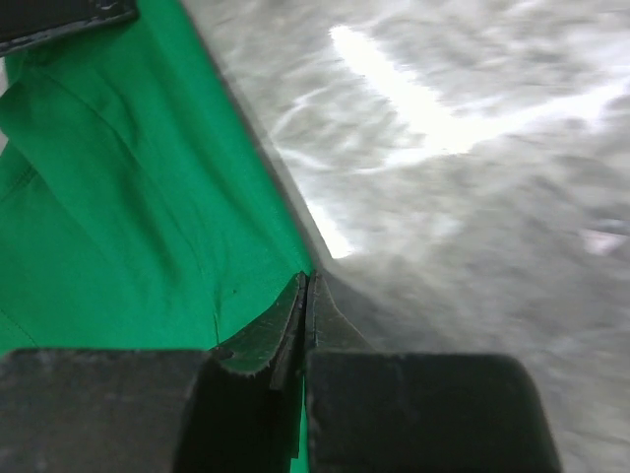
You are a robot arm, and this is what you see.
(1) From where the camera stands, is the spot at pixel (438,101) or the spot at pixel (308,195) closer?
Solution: the spot at pixel (438,101)
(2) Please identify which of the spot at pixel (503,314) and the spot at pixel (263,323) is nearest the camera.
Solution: the spot at pixel (263,323)
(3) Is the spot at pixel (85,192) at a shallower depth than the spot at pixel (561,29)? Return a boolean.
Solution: false
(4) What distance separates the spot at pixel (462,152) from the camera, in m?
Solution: about 0.129 metres
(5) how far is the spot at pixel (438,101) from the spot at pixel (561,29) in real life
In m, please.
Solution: about 0.040 metres
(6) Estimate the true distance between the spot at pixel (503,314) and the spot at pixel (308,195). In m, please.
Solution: about 0.081 metres
